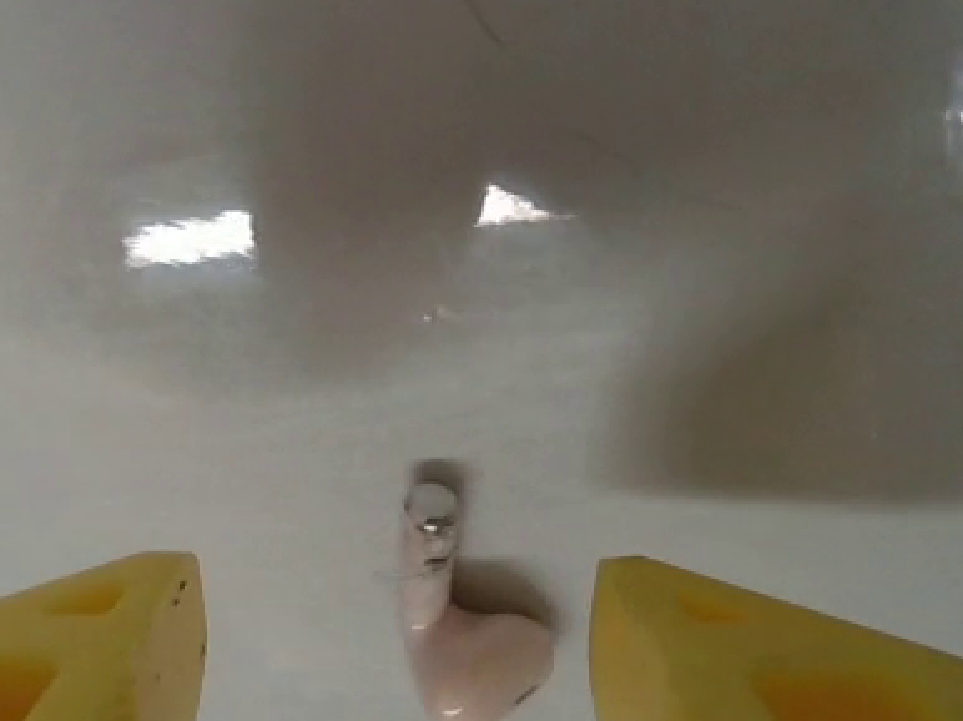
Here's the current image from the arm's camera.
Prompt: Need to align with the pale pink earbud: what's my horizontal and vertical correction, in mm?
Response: 9 millimetres to the right, 20 millimetres down

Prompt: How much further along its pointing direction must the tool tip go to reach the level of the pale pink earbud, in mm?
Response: roughly 10 millimetres

